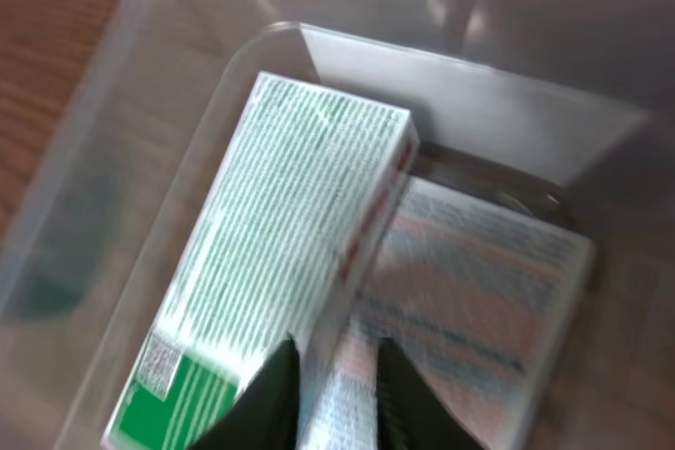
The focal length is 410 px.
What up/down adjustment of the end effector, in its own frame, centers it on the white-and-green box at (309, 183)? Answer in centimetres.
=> 3.4 centimetres up
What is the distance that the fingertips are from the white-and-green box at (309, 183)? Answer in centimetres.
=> Approx. 5.1 centimetres
